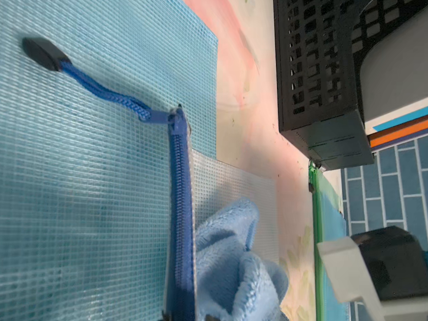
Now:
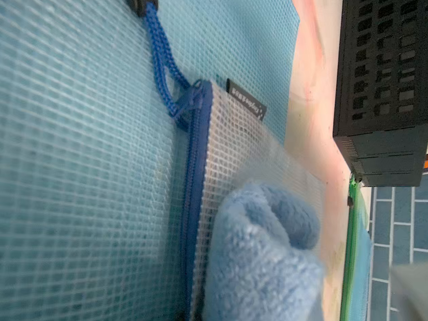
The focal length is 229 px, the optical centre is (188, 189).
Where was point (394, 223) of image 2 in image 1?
[366, 199]
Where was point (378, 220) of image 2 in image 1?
[351, 198]
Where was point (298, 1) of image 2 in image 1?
[215, 20]
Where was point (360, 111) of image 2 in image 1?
[300, 105]
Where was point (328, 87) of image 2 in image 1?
[267, 88]
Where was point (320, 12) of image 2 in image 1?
[245, 24]
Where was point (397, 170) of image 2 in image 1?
[348, 152]
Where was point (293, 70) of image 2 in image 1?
[218, 83]
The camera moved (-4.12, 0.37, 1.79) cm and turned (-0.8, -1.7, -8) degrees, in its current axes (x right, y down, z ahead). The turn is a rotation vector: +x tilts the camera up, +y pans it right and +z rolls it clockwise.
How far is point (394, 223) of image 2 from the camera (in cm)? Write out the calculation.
Match in image 1: (366, 199)
Lens distortion: small
Corrected for the turn = (366, 199) rotated by (0.8, 1.7, 8) degrees = (374, 222)
Shift in x = 374 − 394 = -20 px
Pixels from centre = 374 − 188 = 186 px
Depth = (focal length × move right − pixels from centre × move ahead) / shift = (229 × (-4.12) − 186 × 1.79) / (-20) = (-943.48 − 332.94) / (-20) = -1276.42 / (-20) = 63.8 cm
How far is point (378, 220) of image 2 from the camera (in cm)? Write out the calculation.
Match in image 1: (351, 198)
Lens distortion: small
Corrected for the turn = (351, 198) rotated by (0.8, 1.7, 8) degrees = (359, 219)
Shift in x = 359 − 378 = -19 px
Pixels from centre = 359 − 188 = 171 px
Depth = (focal length × move right − pixels from centre × move ahead) / shift = (229 × (-4.12) − 171 × 1.79) / (-19) = (-943.48 − 306.09) / (-19) = -1249.57 / (-19) = 65.8 cm
